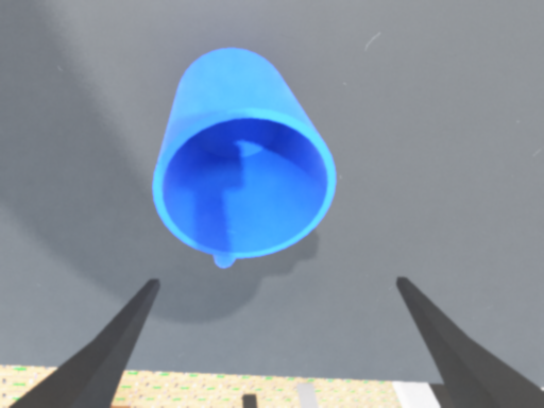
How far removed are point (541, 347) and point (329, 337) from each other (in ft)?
1.55

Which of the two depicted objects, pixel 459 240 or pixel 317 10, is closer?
pixel 317 10

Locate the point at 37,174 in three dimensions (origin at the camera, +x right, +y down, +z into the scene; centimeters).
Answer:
(-15.1, -1.9, 19.0)

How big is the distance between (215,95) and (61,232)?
188 millimetres

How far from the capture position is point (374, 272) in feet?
1.04

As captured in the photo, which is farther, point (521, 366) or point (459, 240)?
point (521, 366)

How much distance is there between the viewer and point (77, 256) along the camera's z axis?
23.8cm

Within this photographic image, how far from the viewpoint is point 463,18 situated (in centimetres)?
17.3

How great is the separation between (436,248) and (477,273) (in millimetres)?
95

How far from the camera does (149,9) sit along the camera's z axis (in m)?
0.15

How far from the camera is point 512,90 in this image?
0.21m

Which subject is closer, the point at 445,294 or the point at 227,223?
the point at 227,223

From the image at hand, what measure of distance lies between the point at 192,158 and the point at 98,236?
0.12 m

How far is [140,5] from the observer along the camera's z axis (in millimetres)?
146

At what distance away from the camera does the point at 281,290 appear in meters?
0.31

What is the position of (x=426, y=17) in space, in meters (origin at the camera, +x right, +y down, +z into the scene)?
(0.089, -0.107, 0.170)

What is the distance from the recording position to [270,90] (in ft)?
0.37

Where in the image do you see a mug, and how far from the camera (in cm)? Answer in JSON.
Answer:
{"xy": [240, 160], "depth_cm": 19.8}
